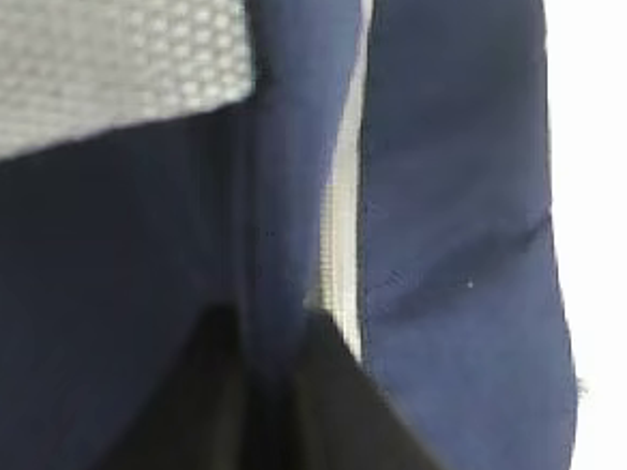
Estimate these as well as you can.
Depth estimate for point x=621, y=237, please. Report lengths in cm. 56
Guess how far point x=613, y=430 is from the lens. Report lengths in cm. 57
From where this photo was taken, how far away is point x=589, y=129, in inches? 21
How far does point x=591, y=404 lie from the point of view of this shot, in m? 0.56
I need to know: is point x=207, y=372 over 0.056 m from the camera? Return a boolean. true
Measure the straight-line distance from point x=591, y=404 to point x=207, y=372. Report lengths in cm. 48
